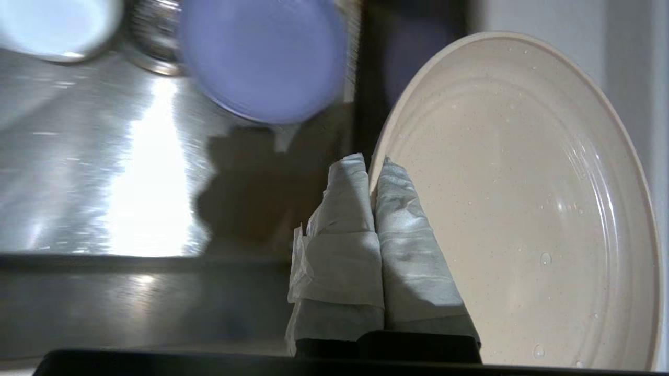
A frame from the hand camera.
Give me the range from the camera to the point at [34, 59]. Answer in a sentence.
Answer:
The camera is 33.4 centimeters from the point at [34, 59].
